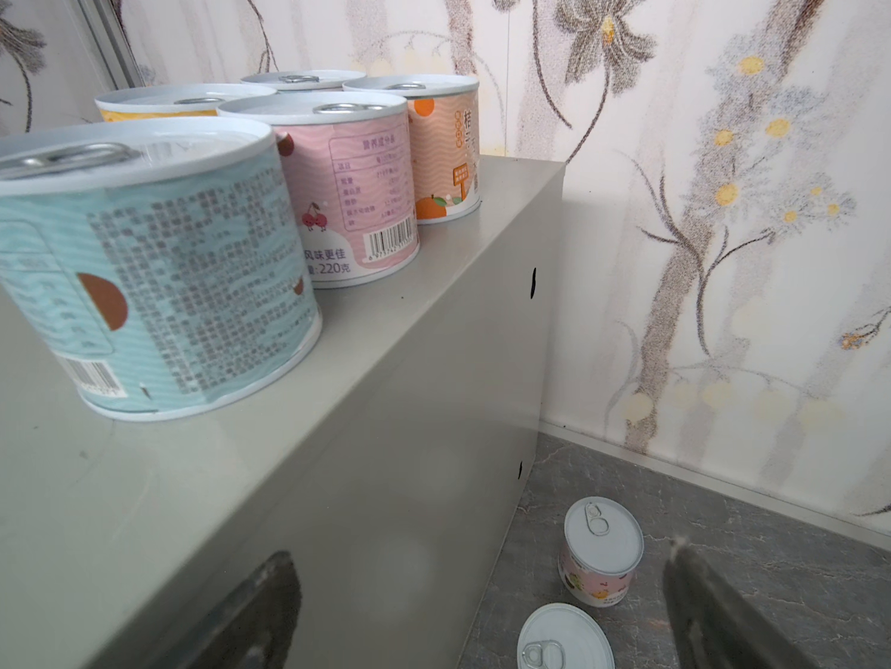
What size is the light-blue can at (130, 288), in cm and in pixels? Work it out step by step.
Real size: about 8.9 cm
Opposite edges: (88, 125), (164, 418)
Apparent size = sqrt((164 - 88)^2 + (418 - 125)^2) = 303 px
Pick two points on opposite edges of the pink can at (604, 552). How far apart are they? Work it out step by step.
Real size: about 7.0 cm
Opposite edges: (564, 546), (640, 559)
Apparent size = sqrt((640 - 564)^2 + (559 - 546)^2) = 77 px
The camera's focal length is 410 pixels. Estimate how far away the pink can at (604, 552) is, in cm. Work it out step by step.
Depth = focal length * real size / apparent size = 410 * 7.0 / 77 = 37.3 cm
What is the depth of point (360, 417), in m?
0.133
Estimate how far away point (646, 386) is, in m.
0.529
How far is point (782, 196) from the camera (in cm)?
37.7
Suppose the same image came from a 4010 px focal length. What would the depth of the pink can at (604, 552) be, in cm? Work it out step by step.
Depth = focal length * real size / apparent size = 4010 * 7.0 / 77 = 364.5 cm
